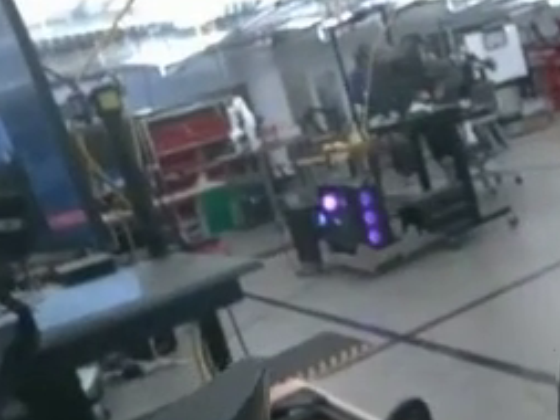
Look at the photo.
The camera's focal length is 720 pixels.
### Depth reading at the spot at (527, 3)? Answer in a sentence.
The spot at (527, 3) appears at a camera distance of 6.00 m.

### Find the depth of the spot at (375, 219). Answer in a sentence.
The camera sees the spot at (375, 219) at a depth of 5.14 m.

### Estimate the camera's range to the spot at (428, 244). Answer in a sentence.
The range from the camera to the spot at (428, 244) is 5.24 m.

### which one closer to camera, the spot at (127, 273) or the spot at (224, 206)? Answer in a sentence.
Of the spot at (127, 273) and the spot at (224, 206), the camera is closer to the spot at (127, 273).

